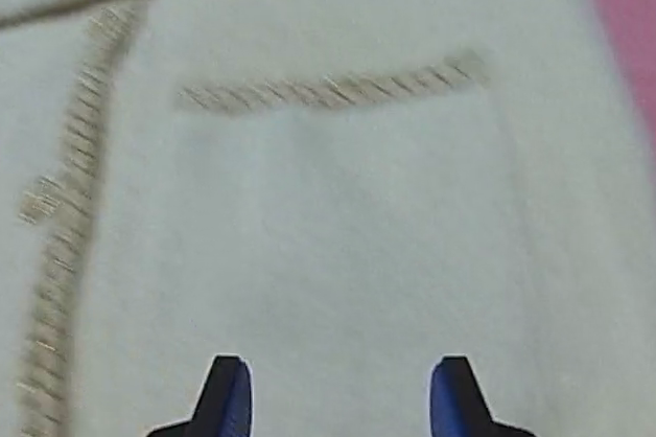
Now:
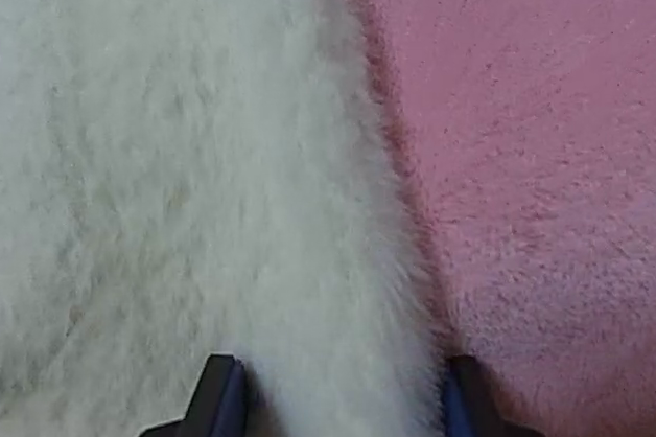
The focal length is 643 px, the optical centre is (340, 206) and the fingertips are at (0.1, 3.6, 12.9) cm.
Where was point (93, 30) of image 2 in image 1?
[550, 272]
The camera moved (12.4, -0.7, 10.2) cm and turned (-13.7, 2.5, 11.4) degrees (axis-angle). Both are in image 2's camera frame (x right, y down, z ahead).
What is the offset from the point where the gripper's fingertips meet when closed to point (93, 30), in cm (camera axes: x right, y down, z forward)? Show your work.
In image 1: (550, 272)
Lens distortion: too large to triangulate
Estimated depth ≈ 13.6 cm
Right of the camera ≈ -5.7 cm
Down from the camera ≈ -4.0 cm
From the fingertips = (right, down, depth) - fingertips = (-5.7, -4.0, 13.6) - (0.1, 3.6, 12.9) = (-5.8, -7.6, 0.7) cm
Between the fingers? no
